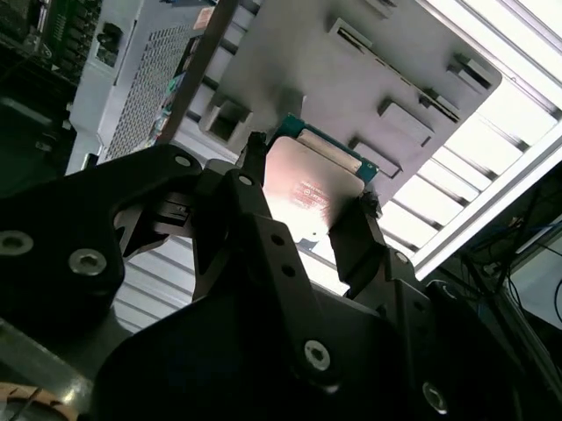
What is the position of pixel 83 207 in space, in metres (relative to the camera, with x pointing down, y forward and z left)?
(0.000, 0.076, 0.043)

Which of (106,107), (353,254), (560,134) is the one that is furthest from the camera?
(560,134)

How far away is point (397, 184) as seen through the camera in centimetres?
37.7

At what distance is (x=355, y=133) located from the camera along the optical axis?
35.2cm

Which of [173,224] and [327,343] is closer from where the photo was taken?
[327,343]

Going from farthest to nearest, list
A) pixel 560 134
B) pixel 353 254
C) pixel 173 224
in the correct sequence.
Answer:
pixel 560 134
pixel 353 254
pixel 173 224

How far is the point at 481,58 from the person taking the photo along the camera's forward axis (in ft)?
0.99

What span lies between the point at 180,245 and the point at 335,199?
343mm

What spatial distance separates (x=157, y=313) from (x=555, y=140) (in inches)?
21.37

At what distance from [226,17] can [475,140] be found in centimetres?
26.9

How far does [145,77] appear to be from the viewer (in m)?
0.22

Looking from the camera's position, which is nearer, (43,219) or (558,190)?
(43,219)

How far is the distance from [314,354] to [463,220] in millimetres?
396

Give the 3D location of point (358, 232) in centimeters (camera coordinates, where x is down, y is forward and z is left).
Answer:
(1.0, 14.5, -3.3)

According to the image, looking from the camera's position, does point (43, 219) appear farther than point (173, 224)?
No

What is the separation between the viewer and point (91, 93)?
0.18 meters

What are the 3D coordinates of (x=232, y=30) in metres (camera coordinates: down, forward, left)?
(-0.164, 0.317, 0.043)

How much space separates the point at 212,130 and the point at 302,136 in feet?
0.69

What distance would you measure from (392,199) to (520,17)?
199 mm

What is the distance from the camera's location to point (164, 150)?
0.355 feet

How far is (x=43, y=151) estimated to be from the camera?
31.8 centimetres

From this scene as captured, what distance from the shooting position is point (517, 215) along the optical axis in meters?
1.29

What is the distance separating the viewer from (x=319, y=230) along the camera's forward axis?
0.16 meters
